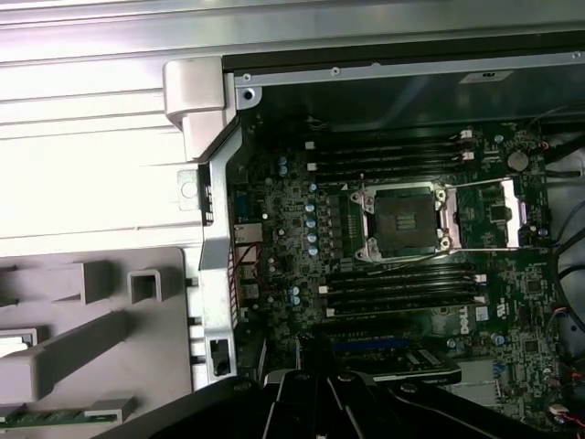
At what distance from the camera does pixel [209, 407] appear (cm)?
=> I'd say 9.4 cm.
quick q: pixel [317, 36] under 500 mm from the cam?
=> yes
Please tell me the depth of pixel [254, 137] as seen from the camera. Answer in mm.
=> 319 mm.
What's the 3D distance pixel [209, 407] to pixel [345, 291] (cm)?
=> Somewhere around 26.2 cm.
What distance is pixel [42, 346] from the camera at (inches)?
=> 9.6 in or so.
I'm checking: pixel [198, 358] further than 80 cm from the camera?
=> no
